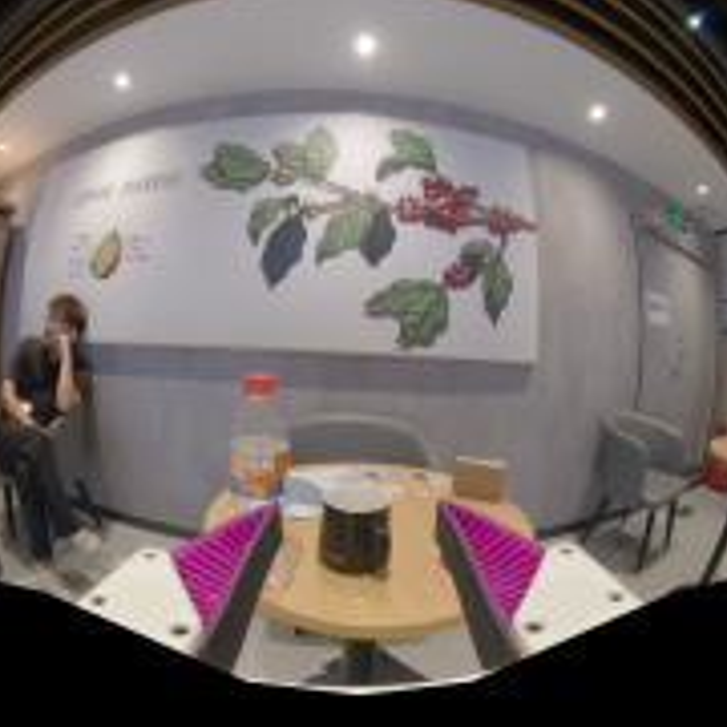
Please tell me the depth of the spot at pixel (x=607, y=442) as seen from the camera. Estimated at 59.1 in.
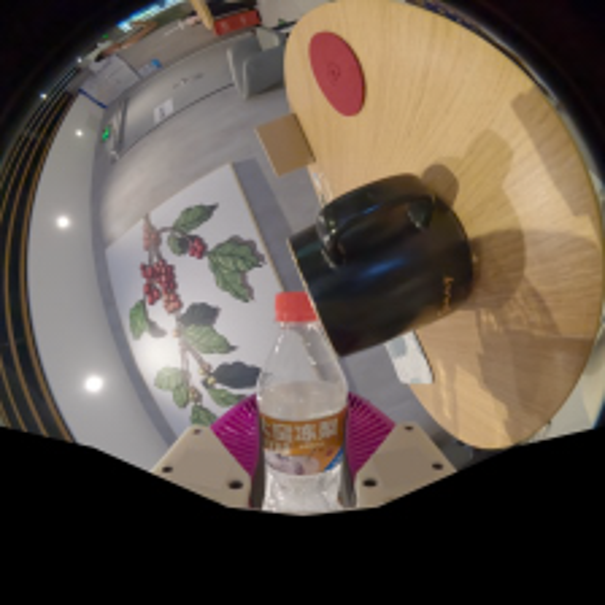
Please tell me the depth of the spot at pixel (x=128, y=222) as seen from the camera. Estimated at 53.1 in.
